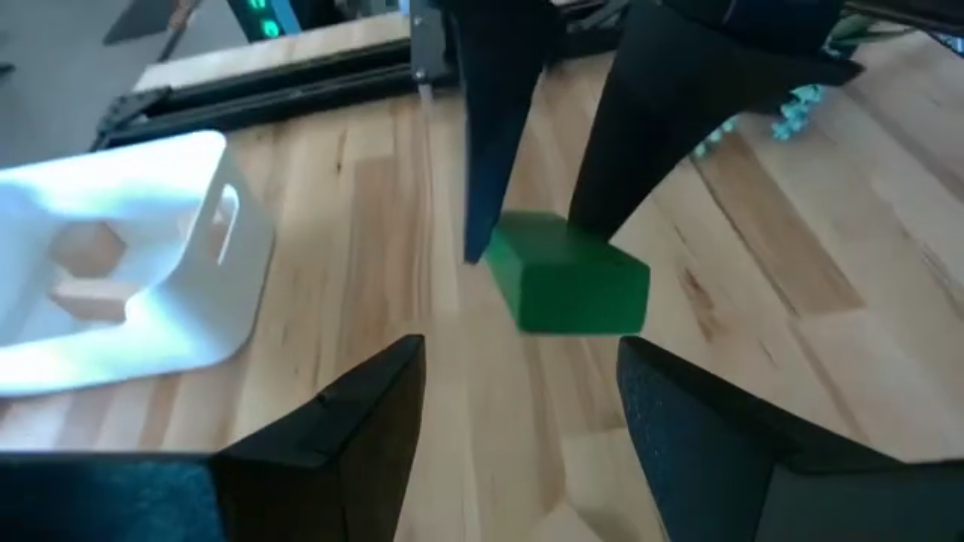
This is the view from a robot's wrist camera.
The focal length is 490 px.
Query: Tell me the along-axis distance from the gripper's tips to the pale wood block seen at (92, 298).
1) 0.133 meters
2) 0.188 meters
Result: 2
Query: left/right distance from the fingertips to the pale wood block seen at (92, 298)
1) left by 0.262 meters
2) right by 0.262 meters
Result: 1
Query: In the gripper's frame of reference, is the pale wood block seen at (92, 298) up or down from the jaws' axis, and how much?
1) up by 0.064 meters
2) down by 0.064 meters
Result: 2
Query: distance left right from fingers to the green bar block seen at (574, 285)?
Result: Right by 0.009 meters
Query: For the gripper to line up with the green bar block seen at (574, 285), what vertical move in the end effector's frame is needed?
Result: Up by 0.017 meters
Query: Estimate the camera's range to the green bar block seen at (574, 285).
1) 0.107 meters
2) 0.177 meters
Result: 1
